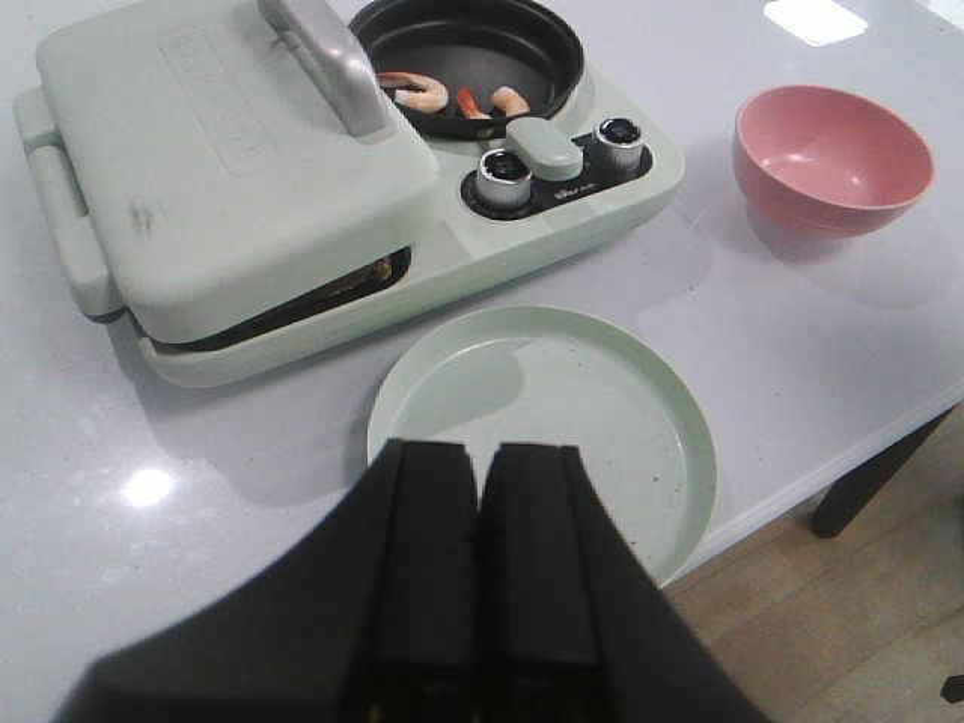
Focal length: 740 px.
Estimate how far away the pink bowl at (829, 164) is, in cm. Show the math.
Real size ~ 14.4 cm
Opposite edges: (734, 161), (933, 161)
Apparent size = 933 - 734 = 199 px
Distance = focal length * real size / apparent size = 740 * 14.4 / 199 = 53.5 cm
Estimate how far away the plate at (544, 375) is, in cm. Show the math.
Real size ~ 18.3 cm
Opposite edges: (404, 355), (714, 488)
Apparent size = sqrt((714 - 404)**2 + (488 - 355)**2) = 337 px
Distance = focal length * real size / apparent size = 740 * 18.3 / 337 = 40.2 cm
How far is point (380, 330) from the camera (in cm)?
45.5
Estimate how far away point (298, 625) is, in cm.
7.0
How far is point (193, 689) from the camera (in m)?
0.06
